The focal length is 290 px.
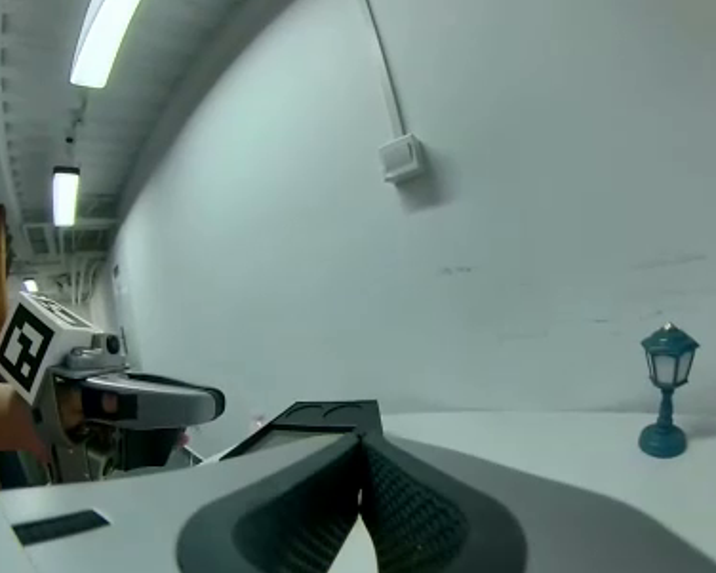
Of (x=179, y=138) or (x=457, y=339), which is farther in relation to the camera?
(x=179, y=138)

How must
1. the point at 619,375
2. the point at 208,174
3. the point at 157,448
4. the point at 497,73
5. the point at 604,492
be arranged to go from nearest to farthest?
the point at 157,448 < the point at 604,492 < the point at 619,375 < the point at 497,73 < the point at 208,174

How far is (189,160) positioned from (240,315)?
3.056 feet

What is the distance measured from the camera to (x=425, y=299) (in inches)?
25.07

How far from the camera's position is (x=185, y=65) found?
1432 millimetres

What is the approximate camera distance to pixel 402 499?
0.07m

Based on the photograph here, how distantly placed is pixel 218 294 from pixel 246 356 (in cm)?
31.8

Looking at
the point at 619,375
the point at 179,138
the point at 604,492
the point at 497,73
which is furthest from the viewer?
the point at 179,138

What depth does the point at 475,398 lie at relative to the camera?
57.8cm

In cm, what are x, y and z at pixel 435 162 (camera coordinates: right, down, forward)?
(16.9, -27.5, 59.7)

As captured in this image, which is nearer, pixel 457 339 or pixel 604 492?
pixel 604 492

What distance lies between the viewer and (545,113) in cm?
44.9

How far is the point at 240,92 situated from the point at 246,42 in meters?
0.27

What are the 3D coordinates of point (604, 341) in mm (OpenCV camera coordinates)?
(452, 100, 422)

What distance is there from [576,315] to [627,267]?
128mm

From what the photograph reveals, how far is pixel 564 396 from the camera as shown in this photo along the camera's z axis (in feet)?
1.53

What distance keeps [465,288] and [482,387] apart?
8.63 inches

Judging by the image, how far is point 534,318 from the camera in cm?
50.1

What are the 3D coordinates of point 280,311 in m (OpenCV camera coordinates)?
(-0.259, 0.082, 0.945)

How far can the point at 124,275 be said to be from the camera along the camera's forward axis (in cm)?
249.9

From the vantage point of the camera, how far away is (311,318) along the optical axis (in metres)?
0.86

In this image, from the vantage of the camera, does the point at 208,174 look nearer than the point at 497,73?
No
